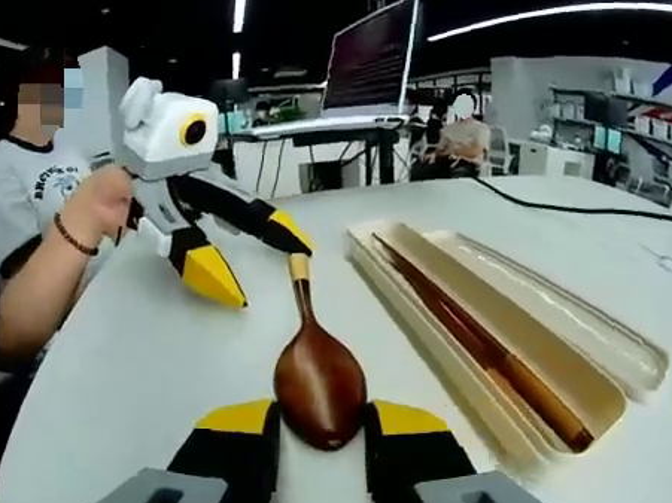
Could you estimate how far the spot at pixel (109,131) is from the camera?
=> I'd estimate 317.9 cm.
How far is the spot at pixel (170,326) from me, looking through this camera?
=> Close to 18.2 cm.
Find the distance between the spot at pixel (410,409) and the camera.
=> 9.4 cm.
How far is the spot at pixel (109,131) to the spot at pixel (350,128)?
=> The distance is about 431.2 cm.
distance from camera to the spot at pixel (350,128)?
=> Around 46.9 cm.
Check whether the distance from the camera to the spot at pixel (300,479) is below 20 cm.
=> Yep
